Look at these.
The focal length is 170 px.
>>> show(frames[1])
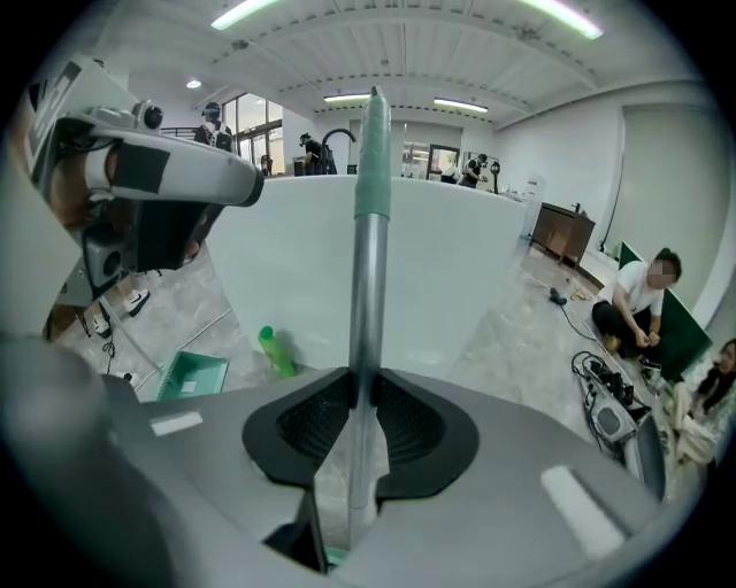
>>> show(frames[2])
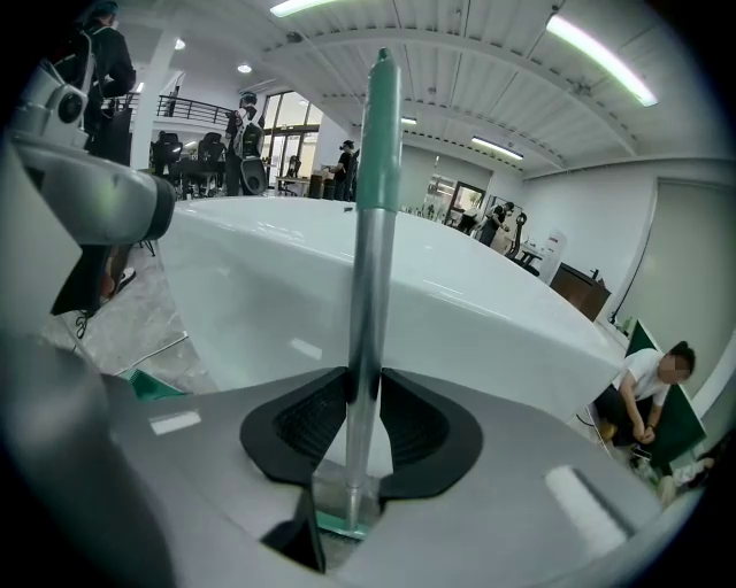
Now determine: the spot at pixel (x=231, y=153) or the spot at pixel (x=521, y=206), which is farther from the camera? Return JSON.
{"answer": "spot at pixel (x=521, y=206)"}

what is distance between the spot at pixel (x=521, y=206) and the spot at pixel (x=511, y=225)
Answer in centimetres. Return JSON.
{"answer_cm": 76.3}

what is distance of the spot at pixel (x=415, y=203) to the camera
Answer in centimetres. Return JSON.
{"answer_cm": 472.8}

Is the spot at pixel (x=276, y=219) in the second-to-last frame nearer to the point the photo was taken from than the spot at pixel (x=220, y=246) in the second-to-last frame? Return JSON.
{"answer": true}

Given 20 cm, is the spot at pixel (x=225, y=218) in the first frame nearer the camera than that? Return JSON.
{"answer": false}

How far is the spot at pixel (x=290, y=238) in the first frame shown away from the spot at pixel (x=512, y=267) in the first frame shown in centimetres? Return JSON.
{"answer_cm": 189.1}

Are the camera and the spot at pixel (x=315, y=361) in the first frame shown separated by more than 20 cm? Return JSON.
{"answer": true}

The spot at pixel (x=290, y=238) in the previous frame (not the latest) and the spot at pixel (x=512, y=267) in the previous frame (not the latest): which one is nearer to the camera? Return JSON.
{"answer": "spot at pixel (x=290, y=238) in the previous frame (not the latest)"}

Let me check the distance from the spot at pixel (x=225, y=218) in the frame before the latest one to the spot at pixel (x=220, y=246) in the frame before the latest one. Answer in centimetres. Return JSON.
{"answer_cm": 8.1}

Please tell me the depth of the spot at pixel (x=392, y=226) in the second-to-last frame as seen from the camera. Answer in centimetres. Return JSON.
{"answer_cm": 26.8}

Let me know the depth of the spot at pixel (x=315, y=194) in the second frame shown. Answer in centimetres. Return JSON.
{"answer_cm": 54.0}

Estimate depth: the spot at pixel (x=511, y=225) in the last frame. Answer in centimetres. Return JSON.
{"answer_cm": 362.1}

